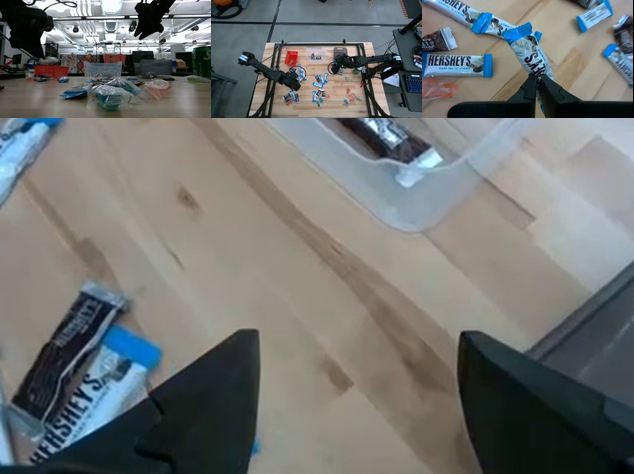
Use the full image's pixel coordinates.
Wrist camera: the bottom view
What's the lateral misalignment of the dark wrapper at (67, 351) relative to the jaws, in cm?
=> 14.9 centimeters to the left
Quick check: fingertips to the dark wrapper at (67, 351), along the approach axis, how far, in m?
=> 0.150 meters
